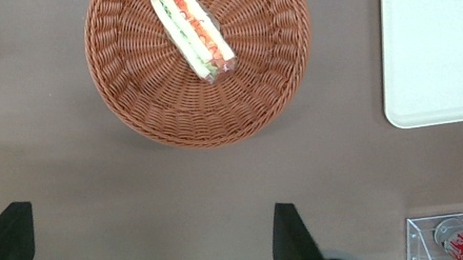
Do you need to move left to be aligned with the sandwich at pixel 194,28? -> no
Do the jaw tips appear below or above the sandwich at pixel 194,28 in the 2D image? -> Below.
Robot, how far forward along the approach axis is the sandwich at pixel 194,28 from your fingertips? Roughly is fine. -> 13in.
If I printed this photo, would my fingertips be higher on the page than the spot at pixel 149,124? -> No.
